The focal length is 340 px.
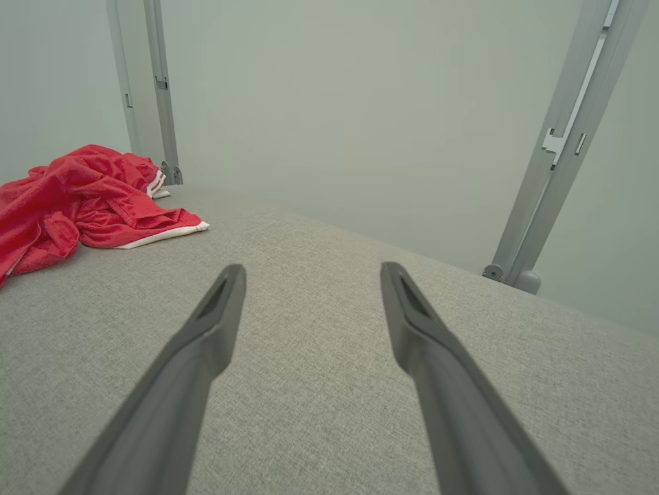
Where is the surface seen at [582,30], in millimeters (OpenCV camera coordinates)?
(371, -318, 508)

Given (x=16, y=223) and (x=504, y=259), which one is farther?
(x=504, y=259)

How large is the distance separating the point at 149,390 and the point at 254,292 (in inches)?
10.18

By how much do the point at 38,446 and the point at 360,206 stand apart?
27.50 inches

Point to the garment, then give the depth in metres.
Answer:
[61, 213], 0.353 metres

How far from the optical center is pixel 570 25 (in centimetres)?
51.2

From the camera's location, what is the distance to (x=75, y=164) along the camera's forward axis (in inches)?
14.05

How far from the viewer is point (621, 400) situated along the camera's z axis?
0.852ft

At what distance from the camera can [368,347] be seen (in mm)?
274

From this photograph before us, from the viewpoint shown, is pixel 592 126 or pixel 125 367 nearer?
pixel 125 367

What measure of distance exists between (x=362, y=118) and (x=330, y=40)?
6.65 inches

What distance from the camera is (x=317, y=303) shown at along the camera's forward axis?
0.315 m

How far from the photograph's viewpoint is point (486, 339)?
0.300 metres

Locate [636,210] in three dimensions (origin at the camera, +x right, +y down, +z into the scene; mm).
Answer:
(486, -59, 563)

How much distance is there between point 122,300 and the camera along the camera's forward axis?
0.296 metres

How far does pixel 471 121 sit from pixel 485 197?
0.467 ft

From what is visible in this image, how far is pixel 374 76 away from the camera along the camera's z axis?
0.675m

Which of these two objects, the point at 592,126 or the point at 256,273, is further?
the point at 592,126
